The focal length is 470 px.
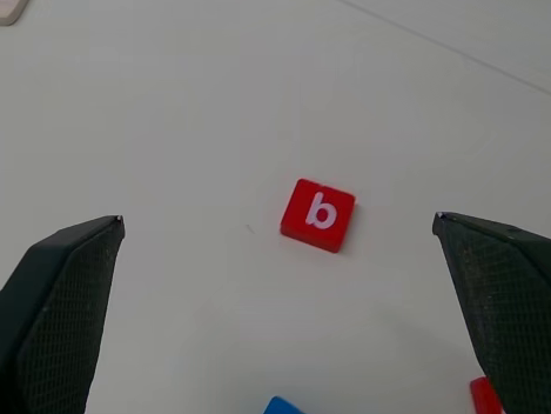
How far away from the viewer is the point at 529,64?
0.971 feet

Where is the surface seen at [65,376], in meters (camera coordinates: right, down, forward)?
(-0.032, 0.026, 0.069)

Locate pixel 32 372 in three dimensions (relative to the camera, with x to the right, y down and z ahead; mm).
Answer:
(-32, 22, 59)

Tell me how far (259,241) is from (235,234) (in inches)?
0.44

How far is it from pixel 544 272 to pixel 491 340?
0.064 ft

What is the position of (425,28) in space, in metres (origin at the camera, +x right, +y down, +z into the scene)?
(0.100, -0.119, 0.311)

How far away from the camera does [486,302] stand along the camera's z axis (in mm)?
89

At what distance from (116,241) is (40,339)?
0.127 ft

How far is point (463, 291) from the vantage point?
0.098 m

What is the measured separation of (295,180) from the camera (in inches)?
8.95

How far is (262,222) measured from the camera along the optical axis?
213mm

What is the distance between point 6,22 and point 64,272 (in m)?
0.296

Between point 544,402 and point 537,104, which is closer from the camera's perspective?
point 544,402

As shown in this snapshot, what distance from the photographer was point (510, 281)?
0.081m

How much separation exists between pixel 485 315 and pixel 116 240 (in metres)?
0.074

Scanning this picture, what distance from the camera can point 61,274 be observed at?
0.223 feet

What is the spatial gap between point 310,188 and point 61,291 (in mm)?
166

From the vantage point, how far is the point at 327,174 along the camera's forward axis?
23.0 centimetres

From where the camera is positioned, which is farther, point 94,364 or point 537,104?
point 537,104

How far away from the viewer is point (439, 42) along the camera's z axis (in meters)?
0.304

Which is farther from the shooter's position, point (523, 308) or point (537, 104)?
point (537, 104)
